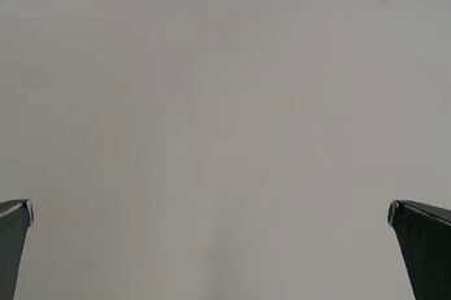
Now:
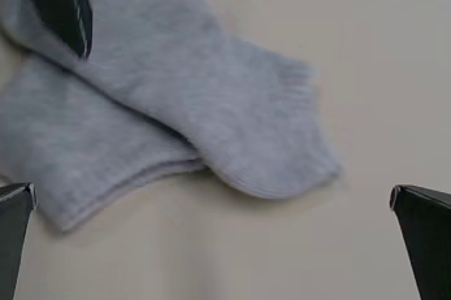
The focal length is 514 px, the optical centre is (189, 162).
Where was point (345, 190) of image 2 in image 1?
out of view
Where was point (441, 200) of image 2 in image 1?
on the gripper
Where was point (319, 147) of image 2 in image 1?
hidden
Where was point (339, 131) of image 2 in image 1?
out of view
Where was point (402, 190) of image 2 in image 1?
on the gripper
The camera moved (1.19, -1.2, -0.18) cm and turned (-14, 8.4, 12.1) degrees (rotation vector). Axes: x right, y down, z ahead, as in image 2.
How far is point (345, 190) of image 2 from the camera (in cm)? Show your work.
Same point in image 1: out of view, so can't triangulate
Depth ≈ 20.3 cm
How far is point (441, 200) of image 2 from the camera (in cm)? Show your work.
Same point in image 1: it moves with the camera, so can't triangulate
Depth ≈ 8.7 cm
